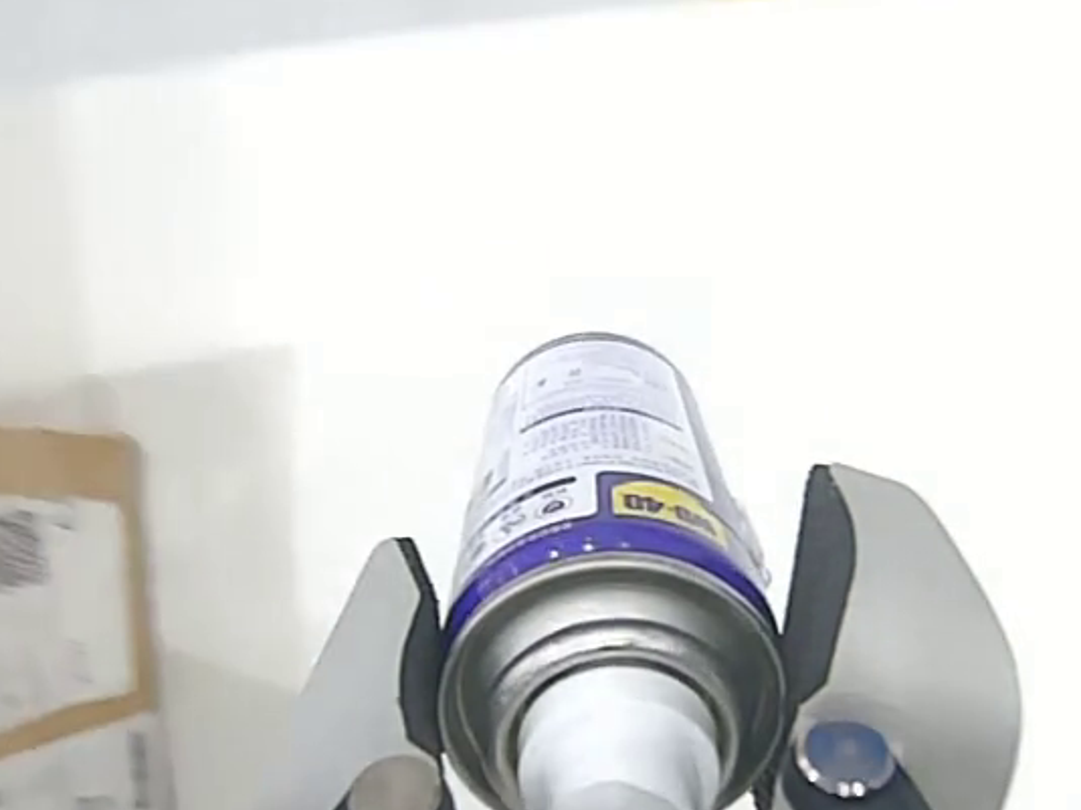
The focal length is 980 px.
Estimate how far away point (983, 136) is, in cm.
33.7
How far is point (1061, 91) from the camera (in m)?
0.333
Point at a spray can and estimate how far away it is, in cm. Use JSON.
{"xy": [611, 699], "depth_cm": 9.6}
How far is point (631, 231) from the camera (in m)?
0.356
